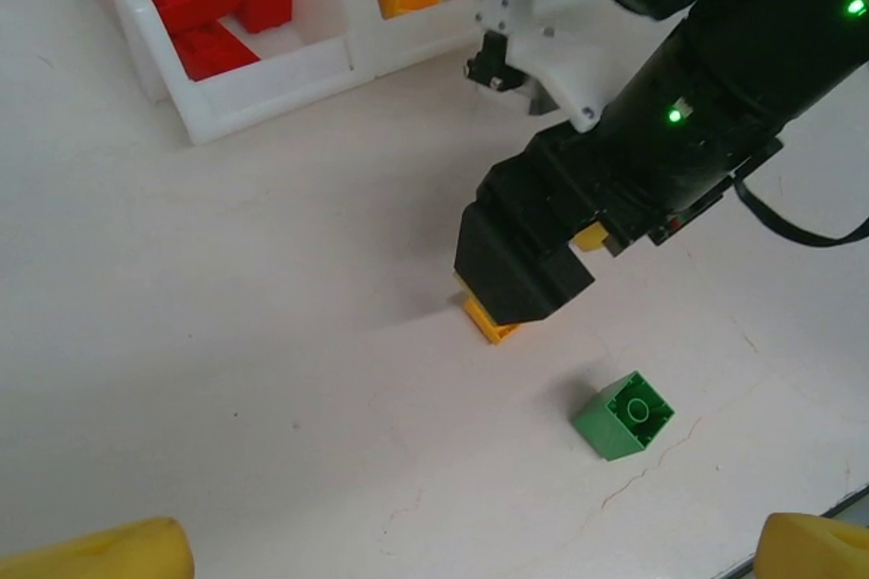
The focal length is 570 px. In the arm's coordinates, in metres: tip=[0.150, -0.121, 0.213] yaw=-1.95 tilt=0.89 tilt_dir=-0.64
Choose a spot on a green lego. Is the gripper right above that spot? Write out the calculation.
Green lego: at (621, 422)
Where the gripper would land: (345, 566)
Gap right in the image ≈ 0.138 m
Gap up in the image ≈ 0.071 m
Image right, in the arm's axes = (cos(yaw), sin(yaw)) = (cos(-1.95), sin(-1.95)) = (-0.370, -0.929)
Image up, in the arm's axes = (-sin(yaw), cos(yaw)) = (0.929, -0.370)
Move = gap right * image right + gap up * image up = 0.138 * (-0.370, -0.929) + 0.071 * (0.929, -0.370) = (0.015, -0.154) m
Target = tip + move = (0.150, -0.121) + (0.015, -0.154) = (0.165, -0.275) m
Distance to move = sqrt(0.015^2 + (-0.154)^2) = 0.155 m
Lined up (within 0.02 m)? 0.155 >= 0.02, so no
